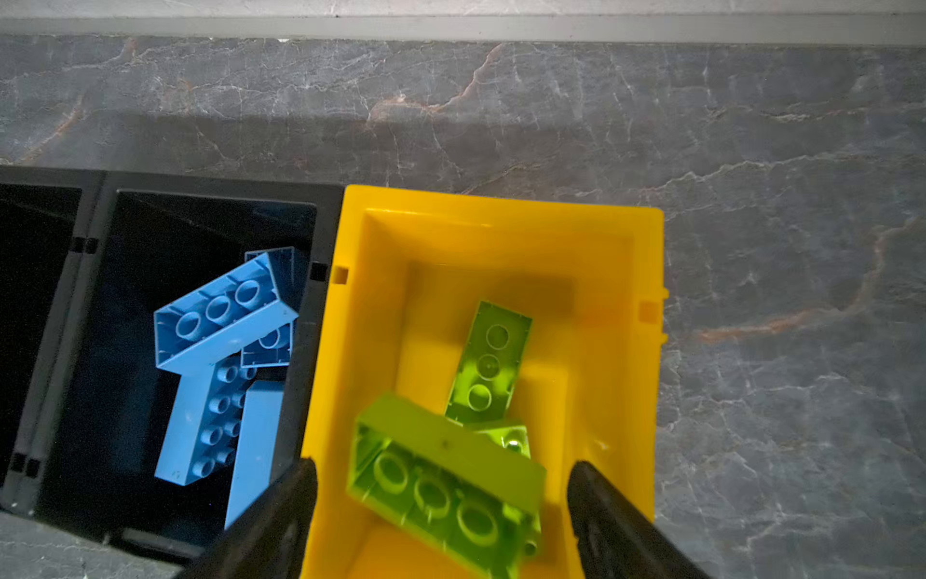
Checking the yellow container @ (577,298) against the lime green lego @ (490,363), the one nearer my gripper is the lime green lego.
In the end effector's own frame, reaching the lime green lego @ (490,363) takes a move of 28mm to the right, 26mm down and 80mm forward.
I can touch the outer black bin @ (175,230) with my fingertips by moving 141mm to the left, 36mm up and 108mm forward.
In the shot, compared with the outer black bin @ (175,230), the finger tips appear lower.
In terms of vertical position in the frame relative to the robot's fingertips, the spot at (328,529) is further down.
